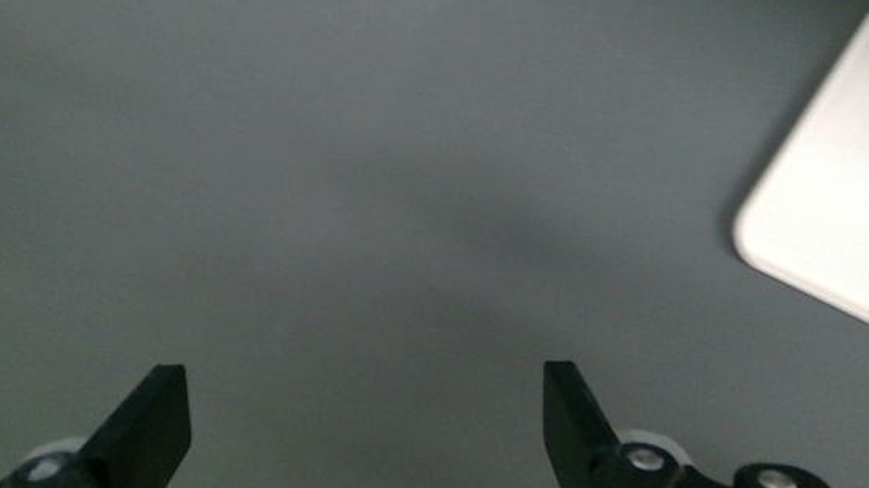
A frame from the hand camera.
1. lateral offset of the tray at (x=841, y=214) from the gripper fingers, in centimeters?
right 32.8
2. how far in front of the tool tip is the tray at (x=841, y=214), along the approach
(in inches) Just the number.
11.0
